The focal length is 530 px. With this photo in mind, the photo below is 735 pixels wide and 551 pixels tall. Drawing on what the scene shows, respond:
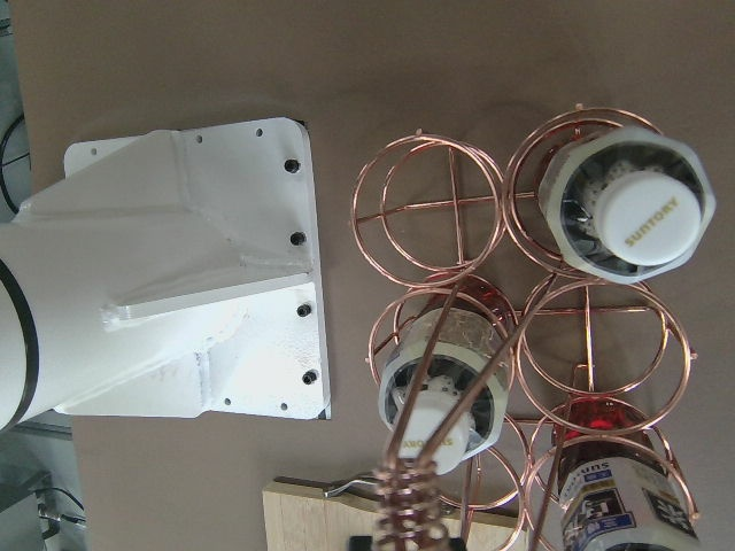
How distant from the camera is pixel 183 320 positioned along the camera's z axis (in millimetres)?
401

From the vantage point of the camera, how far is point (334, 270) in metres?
0.455

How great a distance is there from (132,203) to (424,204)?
231 millimetres

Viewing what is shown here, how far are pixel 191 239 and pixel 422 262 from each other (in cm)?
18.7

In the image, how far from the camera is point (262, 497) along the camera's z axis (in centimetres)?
52.3

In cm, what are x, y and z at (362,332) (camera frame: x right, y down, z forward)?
(-0.5, 4.6, 45.7)

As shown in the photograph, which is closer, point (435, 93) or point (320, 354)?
point (435, 93)

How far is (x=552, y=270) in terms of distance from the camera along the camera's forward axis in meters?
0.365

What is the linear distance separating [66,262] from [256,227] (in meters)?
0.163

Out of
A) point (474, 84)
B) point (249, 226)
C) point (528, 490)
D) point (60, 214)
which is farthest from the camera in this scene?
point (249, 226)

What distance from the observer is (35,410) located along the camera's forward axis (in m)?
0.314

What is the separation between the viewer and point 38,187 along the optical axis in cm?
55.1

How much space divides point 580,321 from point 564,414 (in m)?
0.070

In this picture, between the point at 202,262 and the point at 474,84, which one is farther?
the point at 202,262

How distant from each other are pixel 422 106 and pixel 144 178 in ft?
0.762

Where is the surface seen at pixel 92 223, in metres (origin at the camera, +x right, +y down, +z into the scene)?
(-0.192, -0.039, 0.373)

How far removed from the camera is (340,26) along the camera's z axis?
41.7 centimetres

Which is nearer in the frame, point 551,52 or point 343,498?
point 551,52

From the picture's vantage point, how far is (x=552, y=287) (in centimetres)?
39.3

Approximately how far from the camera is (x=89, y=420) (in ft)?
1.923

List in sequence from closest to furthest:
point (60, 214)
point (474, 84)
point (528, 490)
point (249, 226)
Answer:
point (60, 214) → point (474, 84) → point (528, 490) → point (249, 226)

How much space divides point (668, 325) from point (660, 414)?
0.062 metres

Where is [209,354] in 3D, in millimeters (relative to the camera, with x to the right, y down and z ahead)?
(-149, 71, 501)
